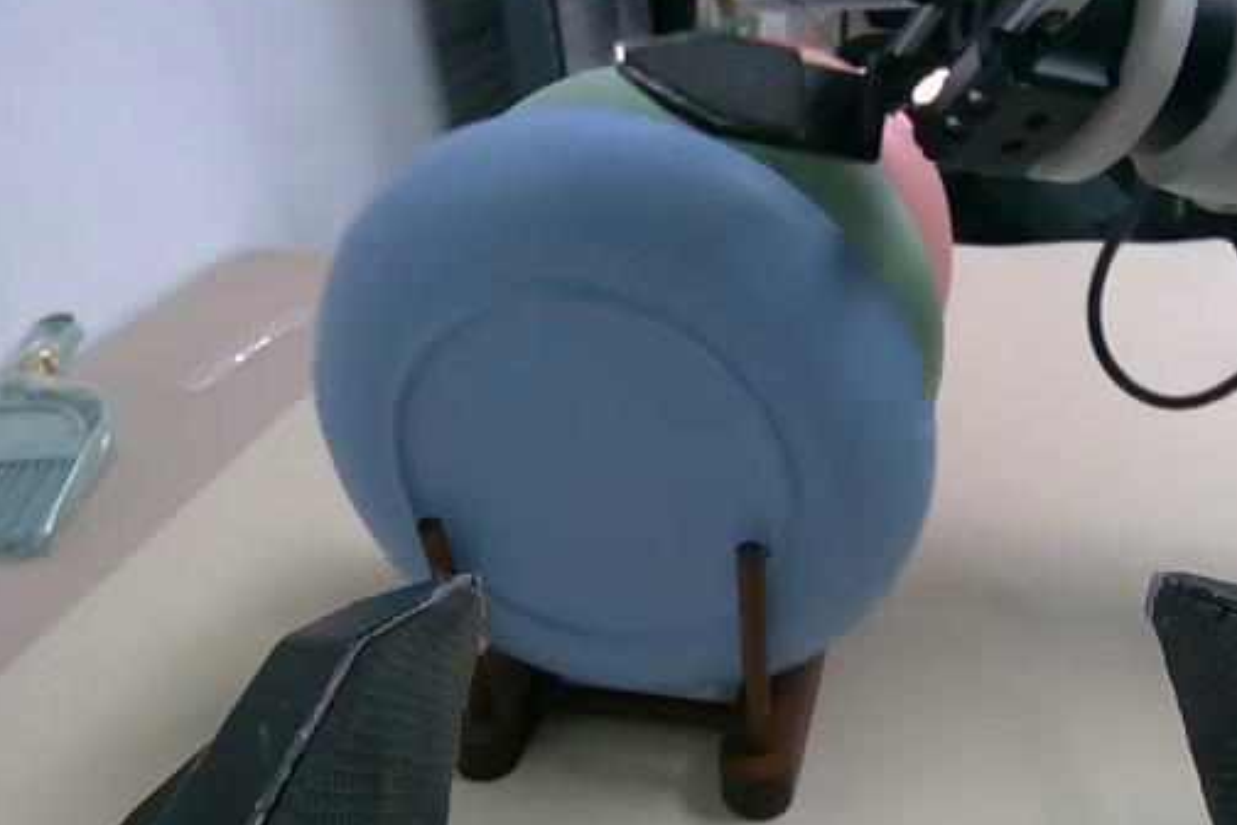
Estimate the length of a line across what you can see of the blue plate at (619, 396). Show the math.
Real size ≈ 17.2 cm
Endpoints: (373, 204), (876, 596)
Apparent size = √((876 - 373)² + (596 - 204)²) = 638 px
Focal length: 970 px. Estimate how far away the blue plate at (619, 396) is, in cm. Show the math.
Distance = focal length × real size / apparent size = 970 × 17.2 / 638 = 26.2 cm
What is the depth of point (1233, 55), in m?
0.24
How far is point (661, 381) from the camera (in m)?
0.24
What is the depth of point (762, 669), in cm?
28.7
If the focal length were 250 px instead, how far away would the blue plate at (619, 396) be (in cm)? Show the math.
Distance = focal length × real size / apparent size = 250 × 17.2 / 638 = 6.7 cm
